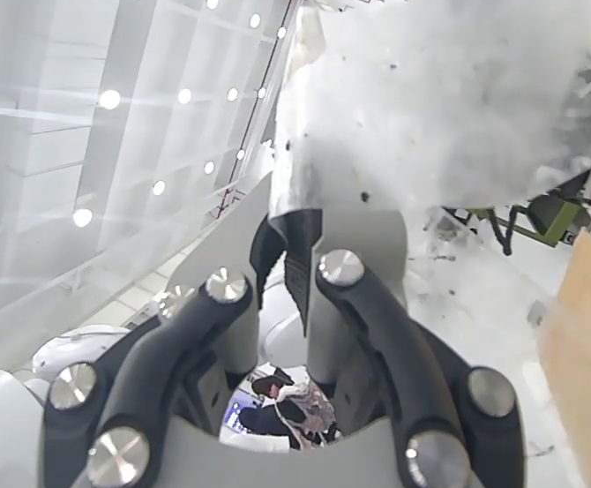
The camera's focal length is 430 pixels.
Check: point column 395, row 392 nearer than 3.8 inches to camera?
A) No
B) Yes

B

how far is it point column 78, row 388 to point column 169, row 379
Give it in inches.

0.6 inches

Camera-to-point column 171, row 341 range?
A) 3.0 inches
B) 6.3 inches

A

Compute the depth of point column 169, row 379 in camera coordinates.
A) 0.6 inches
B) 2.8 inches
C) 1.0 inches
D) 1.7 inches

B

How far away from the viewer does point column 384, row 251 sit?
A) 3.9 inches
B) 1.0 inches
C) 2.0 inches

A

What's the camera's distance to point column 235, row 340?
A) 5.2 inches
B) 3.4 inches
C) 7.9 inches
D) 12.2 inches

B

